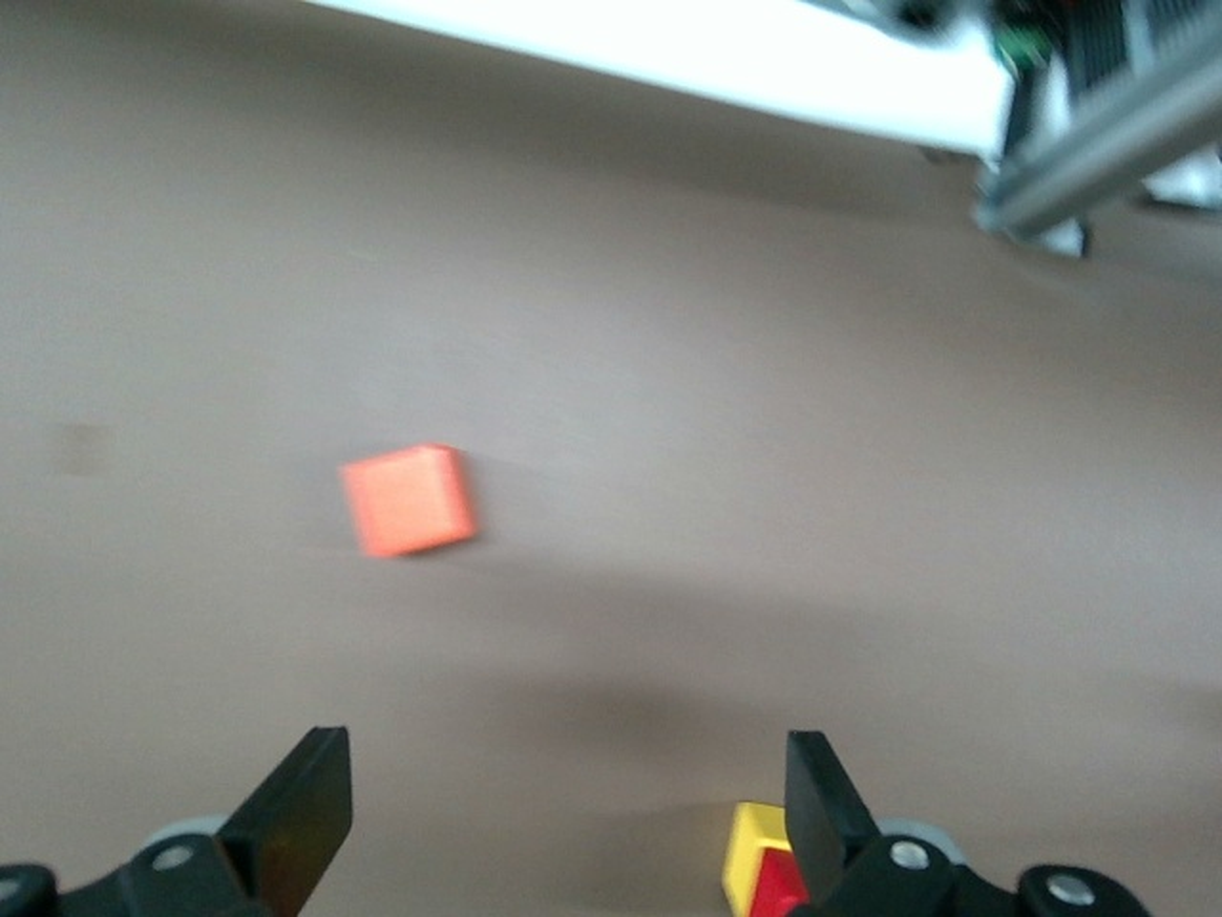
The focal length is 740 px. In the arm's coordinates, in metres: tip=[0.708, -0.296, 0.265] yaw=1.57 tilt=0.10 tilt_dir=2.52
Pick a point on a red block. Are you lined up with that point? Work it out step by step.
Red block: at (409, 501)
Going straight down, the gripper lands at: (574, 571)
Error right in the image ≈ -0.084 m
Error up in the image ≈ 0.044 m
Image right, in the arm's axes = (cos(yaw), sin(yaw)) = (cos(1.57), sin(1.57)) = (0.001, 1.000)
Image up, in the arm's axes = (-sin(yaw), cos(yaw)) = (-1.000, 0.001)
Move = error right * image right + error up * image up = -0.084 * (0.001, 1.000) + 0.044 * (-1.000, 0.001) = (-0.044, -0.084) m
New position = tip + move = (0.708, -0.296) + (-0.044, -0.084) = (0.664, -0.380) m
Distance to move = sqrt((-0.044)^2 + (-0.084)^2) = 0.095 m
Lined up (within 0.02 m)? 0.095 >= 0.02, so no
